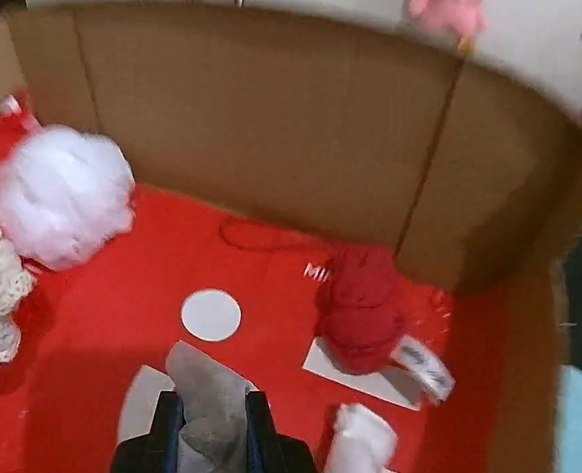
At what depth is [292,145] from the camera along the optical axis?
0.222 meters

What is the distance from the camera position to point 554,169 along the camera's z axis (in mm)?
169

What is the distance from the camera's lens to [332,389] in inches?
7.71

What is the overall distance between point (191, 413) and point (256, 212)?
170 millimetres

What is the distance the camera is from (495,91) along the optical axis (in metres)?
0.161

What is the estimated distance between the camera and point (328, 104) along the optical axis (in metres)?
0.199

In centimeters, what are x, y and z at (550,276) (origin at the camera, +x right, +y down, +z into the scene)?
(12.2, 1.3, 16.6)

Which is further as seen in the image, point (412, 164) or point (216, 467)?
point (412, 164)

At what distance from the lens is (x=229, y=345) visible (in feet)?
0.672

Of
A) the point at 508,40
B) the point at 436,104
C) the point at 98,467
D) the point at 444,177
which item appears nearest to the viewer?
the point at 98,467

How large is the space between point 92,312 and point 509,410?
216 millimetres

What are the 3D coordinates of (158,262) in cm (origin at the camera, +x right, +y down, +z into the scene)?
(-7.7, 1.5, 23.4)

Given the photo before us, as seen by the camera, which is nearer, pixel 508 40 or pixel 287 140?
pixel 287 140

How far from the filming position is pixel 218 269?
0.775 ft

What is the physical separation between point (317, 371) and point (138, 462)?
0.136 m

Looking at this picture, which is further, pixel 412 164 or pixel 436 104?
pixel 412 164

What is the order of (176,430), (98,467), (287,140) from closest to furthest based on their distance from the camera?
1. (176,430)
2. (98,467)
3. (287,140)

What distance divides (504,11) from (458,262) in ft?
2.921

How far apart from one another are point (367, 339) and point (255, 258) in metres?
0.088

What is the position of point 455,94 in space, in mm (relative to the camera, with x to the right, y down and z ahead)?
(75, -64, 169)

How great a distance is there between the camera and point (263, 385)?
192 millimetres

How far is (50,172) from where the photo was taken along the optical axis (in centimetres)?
19.6

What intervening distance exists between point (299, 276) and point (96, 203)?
0.122 meters
